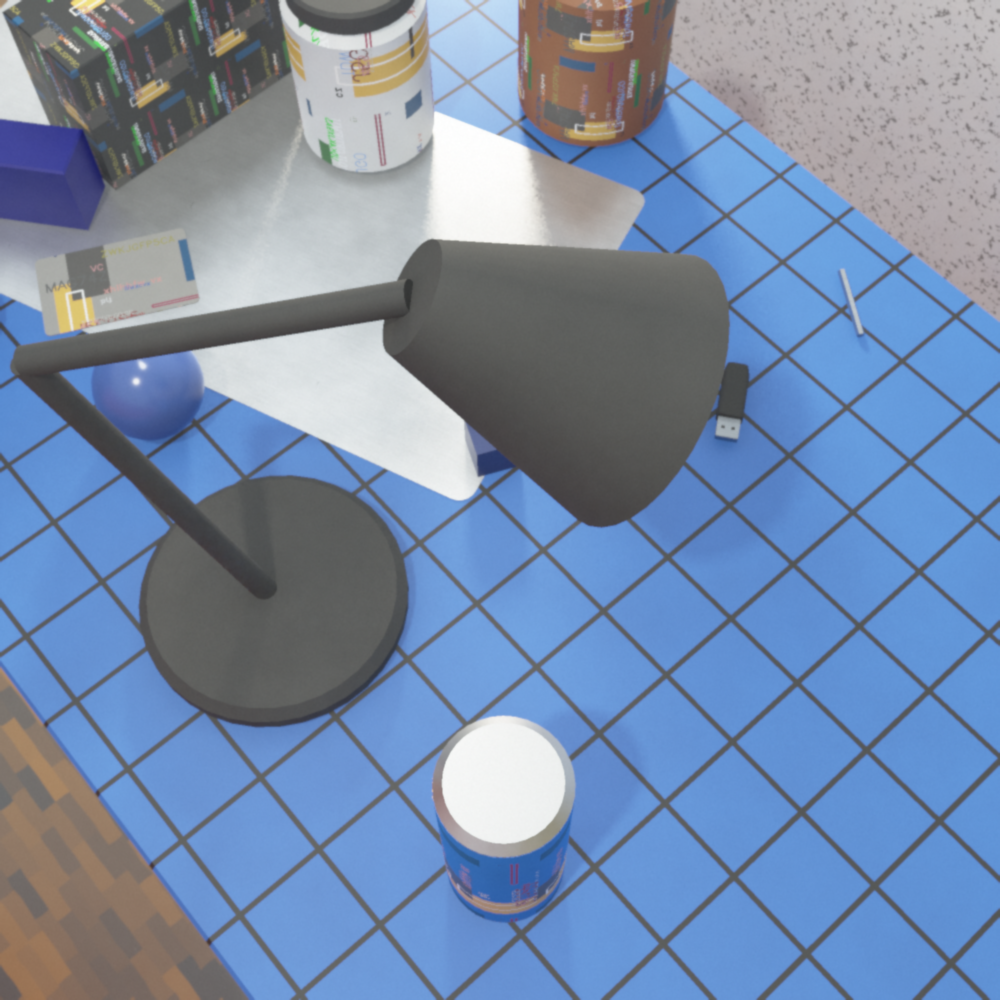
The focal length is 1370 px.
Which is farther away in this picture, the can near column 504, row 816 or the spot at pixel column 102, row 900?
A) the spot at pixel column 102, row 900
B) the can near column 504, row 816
A)
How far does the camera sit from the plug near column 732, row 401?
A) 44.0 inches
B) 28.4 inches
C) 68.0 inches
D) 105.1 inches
B)
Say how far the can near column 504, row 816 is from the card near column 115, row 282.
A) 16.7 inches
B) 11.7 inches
A)
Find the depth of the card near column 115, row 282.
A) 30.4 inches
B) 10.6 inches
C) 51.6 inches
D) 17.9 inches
A)
